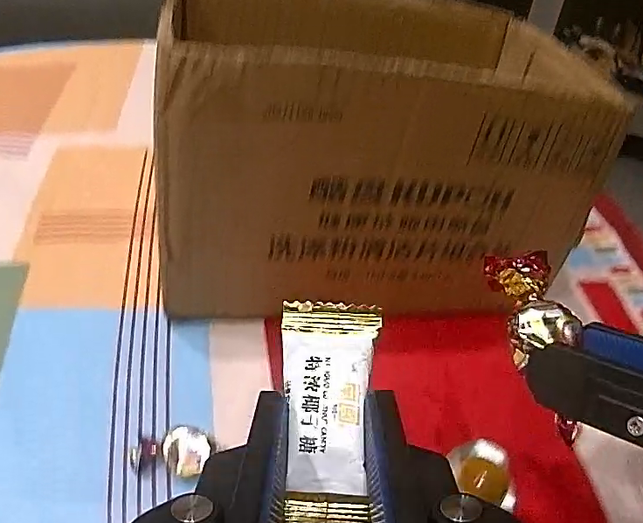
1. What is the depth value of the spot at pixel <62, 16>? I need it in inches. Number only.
23.7
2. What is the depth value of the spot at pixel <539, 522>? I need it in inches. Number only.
8.8
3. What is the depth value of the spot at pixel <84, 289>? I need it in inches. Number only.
11.5
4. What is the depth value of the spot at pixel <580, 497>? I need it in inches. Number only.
9.2
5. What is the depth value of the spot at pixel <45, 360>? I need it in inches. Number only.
9.9
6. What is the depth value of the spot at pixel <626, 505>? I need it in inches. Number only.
9.1
